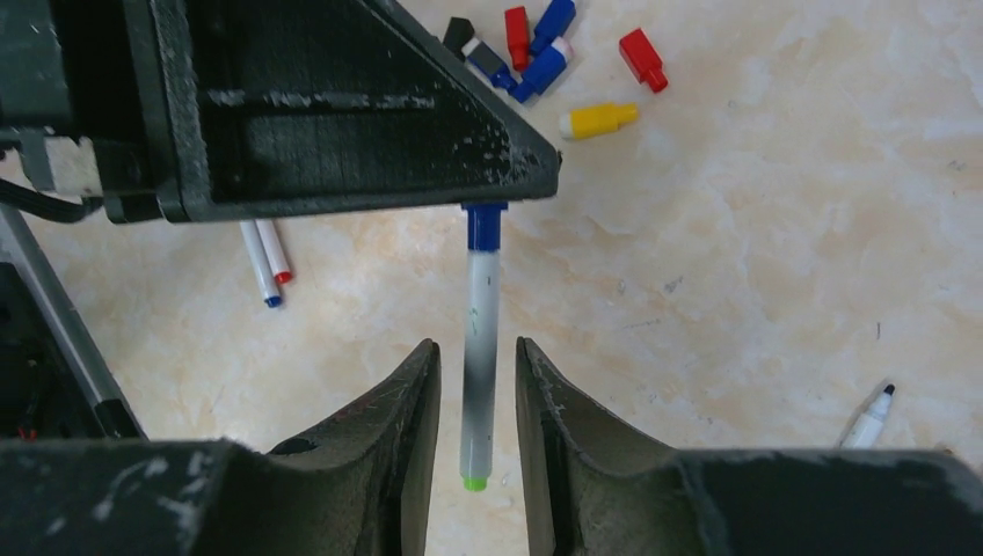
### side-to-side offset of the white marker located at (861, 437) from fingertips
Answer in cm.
right by 16.9 cm

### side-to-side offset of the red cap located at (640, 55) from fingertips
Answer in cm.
right by 8.2 cm

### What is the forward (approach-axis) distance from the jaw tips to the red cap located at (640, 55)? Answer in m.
0.177 m

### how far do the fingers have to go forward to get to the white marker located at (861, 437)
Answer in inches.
0.3 in

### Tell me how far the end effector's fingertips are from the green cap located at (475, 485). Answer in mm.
39 mm

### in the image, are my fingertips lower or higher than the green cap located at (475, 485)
higher

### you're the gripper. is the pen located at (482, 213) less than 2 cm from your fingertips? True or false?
false

